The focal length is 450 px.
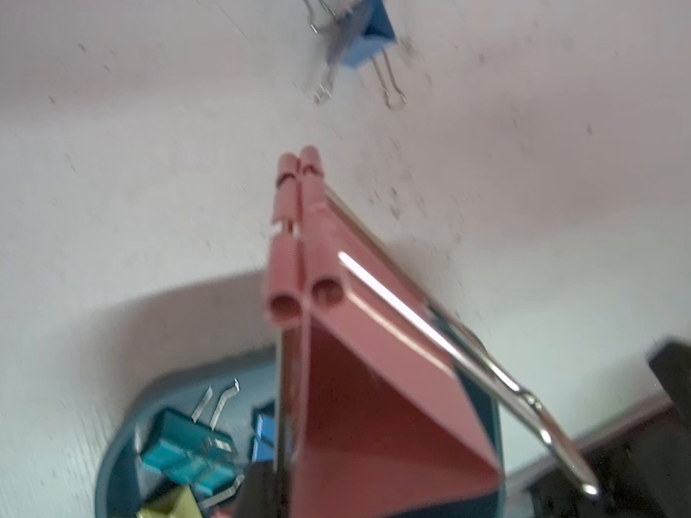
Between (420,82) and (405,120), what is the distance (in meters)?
0.030

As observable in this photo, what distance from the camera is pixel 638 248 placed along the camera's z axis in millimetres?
469

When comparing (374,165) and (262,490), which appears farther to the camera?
(374,165)

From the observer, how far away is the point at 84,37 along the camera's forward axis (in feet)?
0.788

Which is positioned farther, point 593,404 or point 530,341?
point 593,404

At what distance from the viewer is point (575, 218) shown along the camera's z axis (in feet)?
1.411

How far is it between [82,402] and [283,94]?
224mm

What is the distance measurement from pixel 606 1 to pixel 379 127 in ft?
0.841

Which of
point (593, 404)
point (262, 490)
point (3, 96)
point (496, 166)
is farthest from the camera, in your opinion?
point (593, 404)

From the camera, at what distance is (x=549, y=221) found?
0.417m

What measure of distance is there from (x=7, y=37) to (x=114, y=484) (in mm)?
238

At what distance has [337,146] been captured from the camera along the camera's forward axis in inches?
12.63

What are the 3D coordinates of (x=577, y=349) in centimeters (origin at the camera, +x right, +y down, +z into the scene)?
(20.1, 7.3, 44.2)

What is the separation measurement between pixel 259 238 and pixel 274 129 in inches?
2.77

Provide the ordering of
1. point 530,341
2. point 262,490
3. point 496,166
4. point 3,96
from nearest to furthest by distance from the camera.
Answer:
point 262,490, point 3,96, point 496,166, point 530,341

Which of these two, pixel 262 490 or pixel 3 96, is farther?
pixel 3 96

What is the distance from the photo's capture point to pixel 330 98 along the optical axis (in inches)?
12.44

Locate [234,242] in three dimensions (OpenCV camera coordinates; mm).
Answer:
(-74, -11, 292)

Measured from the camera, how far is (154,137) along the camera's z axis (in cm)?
26.3

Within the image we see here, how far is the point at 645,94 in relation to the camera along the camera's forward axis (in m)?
0.459

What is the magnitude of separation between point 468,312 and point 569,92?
0.658 feet

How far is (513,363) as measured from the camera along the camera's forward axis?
0.410 metres

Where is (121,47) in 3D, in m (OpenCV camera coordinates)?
(-0.136, -0.120, 0.250)
